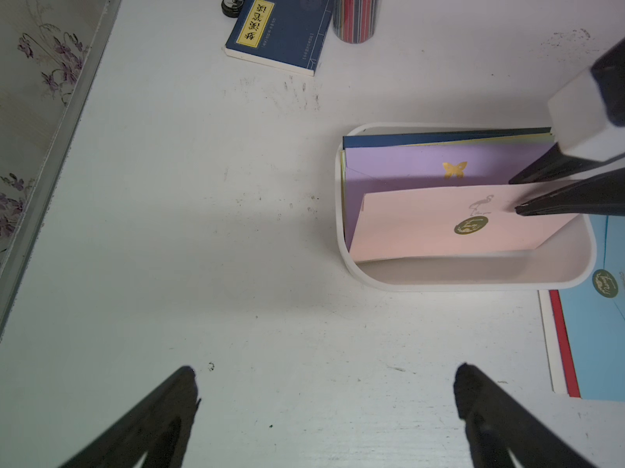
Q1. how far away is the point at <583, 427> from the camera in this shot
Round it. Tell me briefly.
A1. 24 cm, roughly.

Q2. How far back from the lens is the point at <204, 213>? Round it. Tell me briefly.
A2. Somewhere near 31 cm.

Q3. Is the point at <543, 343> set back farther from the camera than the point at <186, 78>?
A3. No

